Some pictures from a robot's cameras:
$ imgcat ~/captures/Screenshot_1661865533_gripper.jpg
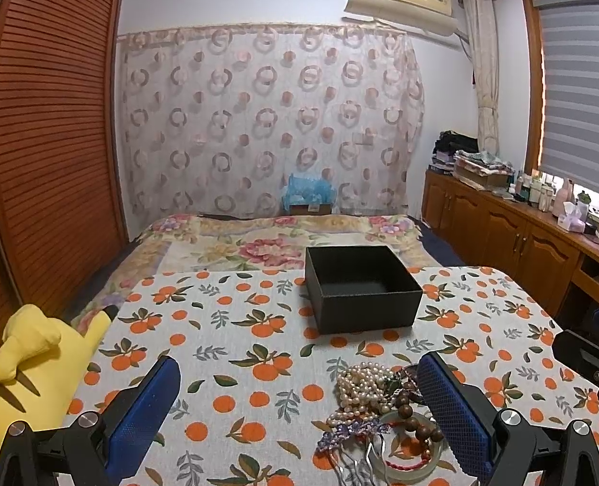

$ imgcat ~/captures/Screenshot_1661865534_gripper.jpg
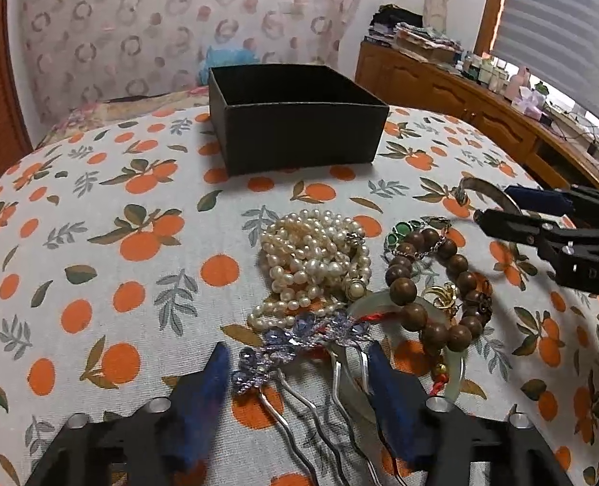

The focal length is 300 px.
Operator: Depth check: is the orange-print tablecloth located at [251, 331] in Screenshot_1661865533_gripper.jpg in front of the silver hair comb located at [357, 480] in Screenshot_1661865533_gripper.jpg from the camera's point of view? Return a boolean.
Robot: false
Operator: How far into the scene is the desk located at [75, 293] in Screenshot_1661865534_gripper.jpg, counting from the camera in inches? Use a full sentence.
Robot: The distance from the camera to the desk located at [75, 293] in Screenshot_1661865534_gripper.jpg is 5.2 inches.
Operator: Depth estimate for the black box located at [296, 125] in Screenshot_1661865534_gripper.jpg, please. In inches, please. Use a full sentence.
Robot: Along the camera's viewing axis, the black box located at [296, 125] in Screenshot_1661865534_gripper.jpg is 7.8 inches out.
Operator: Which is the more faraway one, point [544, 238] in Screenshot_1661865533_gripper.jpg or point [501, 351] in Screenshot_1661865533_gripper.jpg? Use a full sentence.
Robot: Out of point [544, 238] in Screenshot_1661865533_gripper.jpg and point [501, 351] in Screenshot_1661865533_gripper.jpg, the one further from the camera is point [544, 238] in Screenshot_1661865533_gripper.jpg.
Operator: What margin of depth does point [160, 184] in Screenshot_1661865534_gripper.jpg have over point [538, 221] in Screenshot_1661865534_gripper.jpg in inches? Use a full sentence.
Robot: Measured from the camera, point [160, 184] in Screenshot_1661865534_gripper.jpg sits behind point [538, 221] in Screenshot_1661865534_gripper.jpg by 2.7 inches.
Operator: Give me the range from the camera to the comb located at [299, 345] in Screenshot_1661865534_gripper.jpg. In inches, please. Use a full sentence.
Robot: The comb located at [299, 345] in Screenshot_1661865534_gripper.jpg has a depth from the camera of 4.6 inches.
